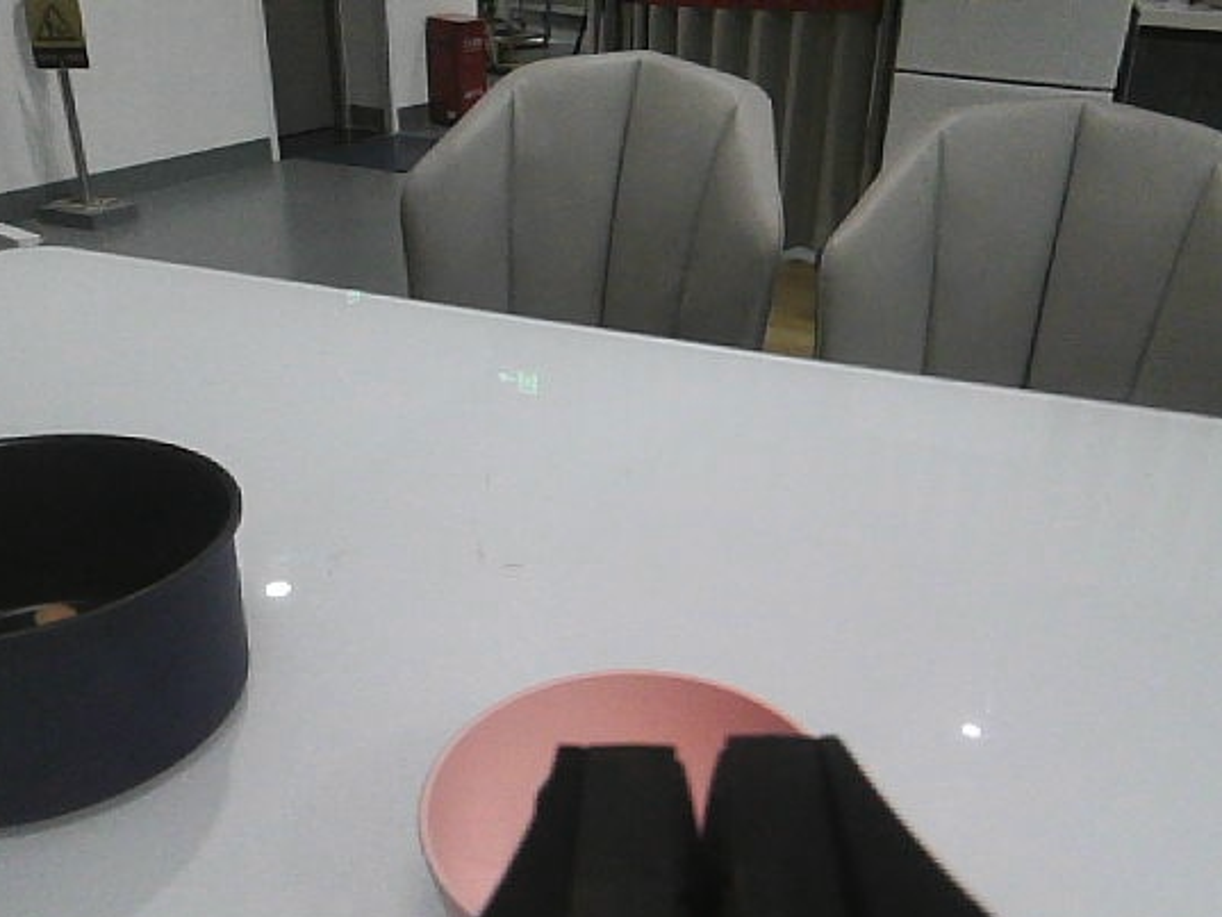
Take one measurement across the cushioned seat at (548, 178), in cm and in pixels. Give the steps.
Actual size ~ 41.4 cm
Edge pixels: (424, 160), (780, 212)
Apparent size = sqrt((780 - 424)**2 + (212 - 160)**2) = 360 px
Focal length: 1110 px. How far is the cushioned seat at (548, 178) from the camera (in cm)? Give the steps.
Depth = focal length * actual size / apparent size = 1110 * 41.4 / 360 = 127.7 cm
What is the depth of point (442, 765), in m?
0.371
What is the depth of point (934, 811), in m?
0.443
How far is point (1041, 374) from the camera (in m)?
1.223
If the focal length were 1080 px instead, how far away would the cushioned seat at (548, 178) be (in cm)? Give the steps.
Depth = focal length * actual size / apparent size = 1080 * 41.4 / 360 = 124.2 cm
